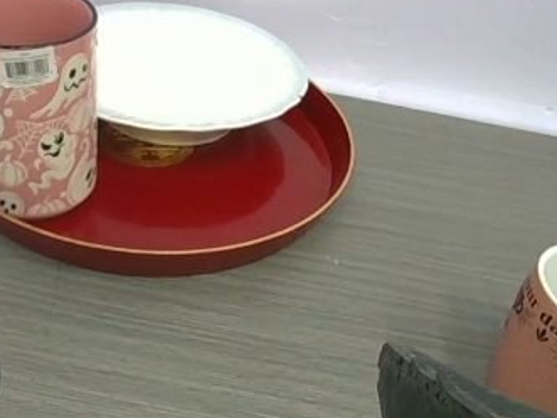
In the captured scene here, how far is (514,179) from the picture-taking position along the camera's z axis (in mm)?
555

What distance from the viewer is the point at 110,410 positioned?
1.016ft

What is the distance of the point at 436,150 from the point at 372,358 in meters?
0.248

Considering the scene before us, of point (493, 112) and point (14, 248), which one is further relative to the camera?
point (493, 112)

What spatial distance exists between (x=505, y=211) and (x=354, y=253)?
143 millimetres

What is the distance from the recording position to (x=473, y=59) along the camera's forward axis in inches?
24.89

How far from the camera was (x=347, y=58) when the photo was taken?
0.638 metres

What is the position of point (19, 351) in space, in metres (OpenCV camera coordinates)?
(-0.134, 0.073, 0.325)

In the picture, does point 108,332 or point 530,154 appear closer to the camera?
point 108,332

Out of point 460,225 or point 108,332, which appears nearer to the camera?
point 108,332

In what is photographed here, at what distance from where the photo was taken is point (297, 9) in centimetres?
61.4

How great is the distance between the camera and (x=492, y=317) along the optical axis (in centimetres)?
42.0

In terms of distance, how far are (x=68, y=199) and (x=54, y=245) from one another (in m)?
0.041

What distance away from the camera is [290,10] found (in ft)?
2.018

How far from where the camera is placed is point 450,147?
57.8 centimetres

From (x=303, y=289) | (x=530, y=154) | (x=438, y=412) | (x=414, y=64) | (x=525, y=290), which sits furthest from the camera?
(x=414, y=64)

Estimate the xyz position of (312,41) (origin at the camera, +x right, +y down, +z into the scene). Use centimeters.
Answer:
(2.9, -15.1, 63.0)

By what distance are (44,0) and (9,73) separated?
76 mm

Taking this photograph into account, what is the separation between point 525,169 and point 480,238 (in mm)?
118

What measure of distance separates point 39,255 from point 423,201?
11.00 inches

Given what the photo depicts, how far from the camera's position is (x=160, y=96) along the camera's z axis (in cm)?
49.2

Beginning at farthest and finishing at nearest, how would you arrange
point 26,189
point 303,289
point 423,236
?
point 423,236
point 303,289
point 26,189

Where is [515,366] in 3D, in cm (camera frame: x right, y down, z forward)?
(11.6, 7.8, 33.3)
